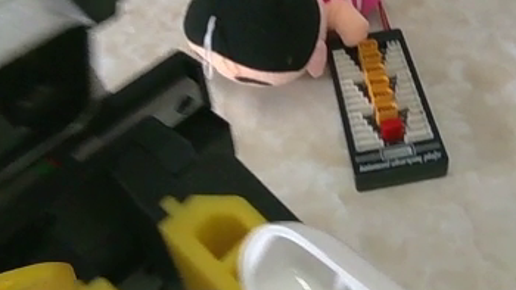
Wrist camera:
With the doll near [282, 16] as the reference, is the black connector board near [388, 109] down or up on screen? down
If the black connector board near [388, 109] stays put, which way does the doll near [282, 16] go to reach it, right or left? right
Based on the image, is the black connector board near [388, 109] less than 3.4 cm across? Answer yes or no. no
